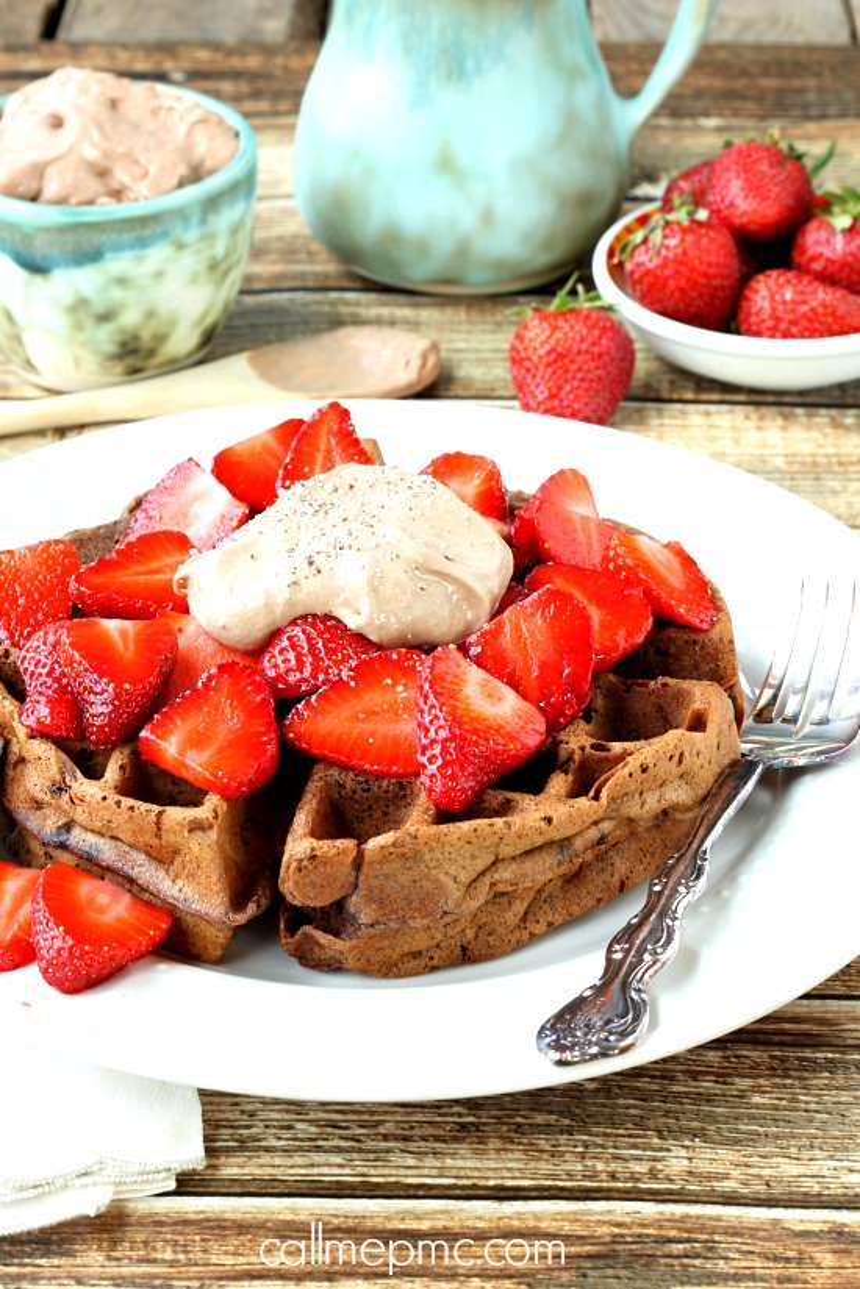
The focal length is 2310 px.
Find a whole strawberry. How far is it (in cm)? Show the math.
Location: (571, 358)
Opposite edges: (569, 282), (574, 419)
Size in pixels = sqrt((574 - 569)^2 + (419 - 282)^2) = 137 px
True size ≈ 3.8 cm
Distance from the camera = focal length * true size / size in pixels = 2310 * 3.8 / 137 = 64.1 cm
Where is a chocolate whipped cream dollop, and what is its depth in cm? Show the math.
Location: (354, 563)
Opposite edges: (175, 578), (507, 550)
Size in pixels = sqrt((507 - 175)^2 + (578 - 550)^2) = 333 px
True size ≈ 6.9 cm
Distance from the camera = focal length * true size / size in pixels = 2310 * 6.9 / 333 = 47.9 cm
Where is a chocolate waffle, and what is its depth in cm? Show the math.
Location: (515, 825)
Opposite edges: (283, 944), (740, 710)
Size in pixels = sqrt((740 - 283)^2 + (944 - 710)^2) = 513 px
True size ≈ 10.1 cm
Distance from the camera = focal length * true size / size in pixels = 2310 * 10.1 / 513 = 45.5 cm
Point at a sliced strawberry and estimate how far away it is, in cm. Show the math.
Location: (469, 728)
Opposite edges: (458, 650), (473, 800)
Size in pixels = sqrt((473 - 458)^2 + (800 - 650)^2) = 151 px
True size ≈ 2.9 cm
Distance from the camera = focal length * true size / size in pixels = 2310 * 2.9 / 151 = 44.4 cm
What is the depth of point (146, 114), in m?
0.659
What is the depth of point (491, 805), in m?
0.458
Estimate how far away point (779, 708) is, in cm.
50.4
